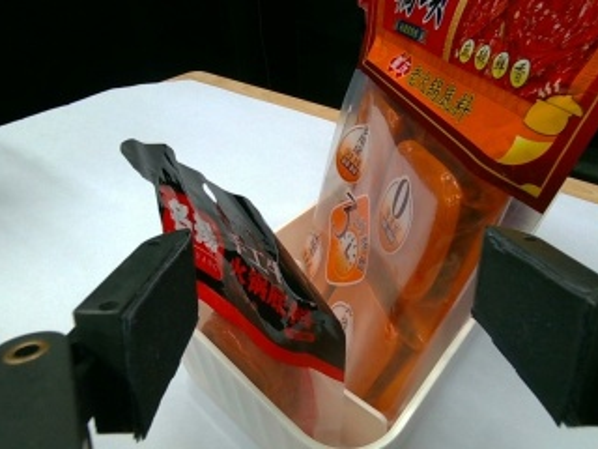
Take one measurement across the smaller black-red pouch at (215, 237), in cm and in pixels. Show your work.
True size: about 10.3 cm
Edges: (147, 144), (312, 369)
Size in the image = sqrt((312 - 147)^2 + (369 - 144)^2) = 279 px
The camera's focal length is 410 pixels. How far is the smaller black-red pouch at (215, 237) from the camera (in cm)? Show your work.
Depth = focal length * true size / size in the image = 410 * 10.3 / 279 = 15.1 cm
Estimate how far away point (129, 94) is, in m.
0.637
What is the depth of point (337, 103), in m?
1.789
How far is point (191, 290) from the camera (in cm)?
9.3
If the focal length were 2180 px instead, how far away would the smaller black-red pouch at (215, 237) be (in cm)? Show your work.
Depth = focal length * true size / size in the image = 2180 * 10.3 / 279 = 80.5 cm
